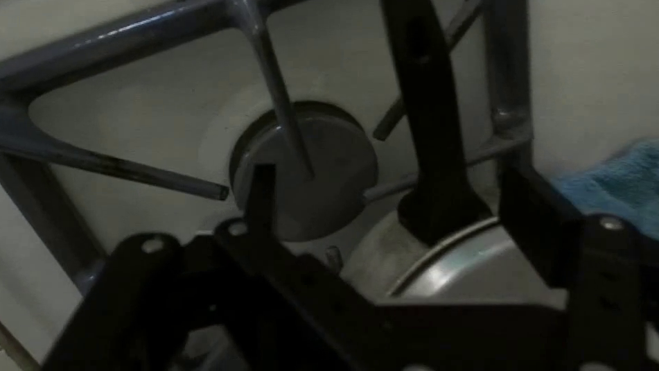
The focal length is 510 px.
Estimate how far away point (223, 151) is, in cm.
28.5
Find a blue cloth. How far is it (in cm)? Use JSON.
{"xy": [654, 186], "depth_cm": 31.7}
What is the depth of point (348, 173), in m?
0.28
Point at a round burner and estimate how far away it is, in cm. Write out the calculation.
Location: (319, 203)
Edge pixels: (250, 125), (359, 212)
Span in the image = √((359 − 250)² + (212 − 125)²) = 139 px
Actual span ≈ 8.2 cm
Distance = focal length × actual span / span in the image = 510 × 8.2 / 139 = 30.1 cm
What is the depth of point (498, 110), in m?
0.29
